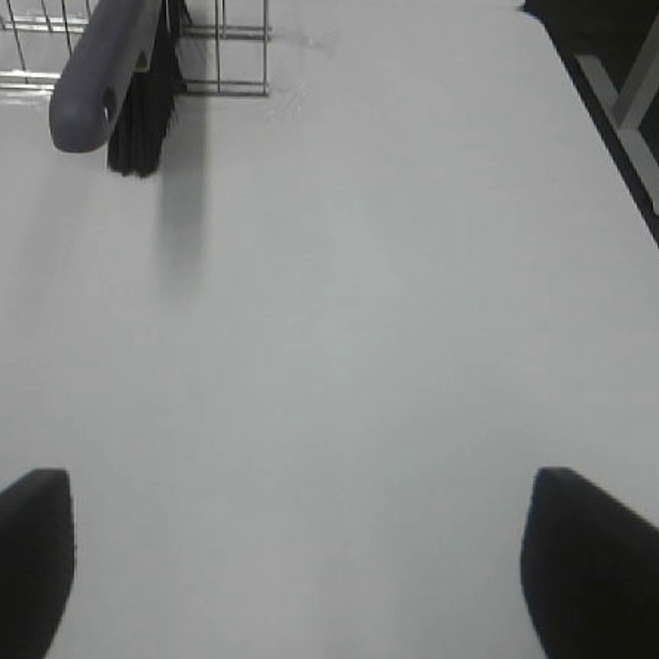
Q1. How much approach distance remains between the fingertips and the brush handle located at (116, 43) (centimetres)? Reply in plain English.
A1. The along-axis distance from the fingertips to the brush handle located at (116, 43) works out to 33.2 cm.

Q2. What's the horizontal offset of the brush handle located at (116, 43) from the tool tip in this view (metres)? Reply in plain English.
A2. To be in line with the brush handle located at (116, 43), the fingertips should slide 0.092 m to the left.

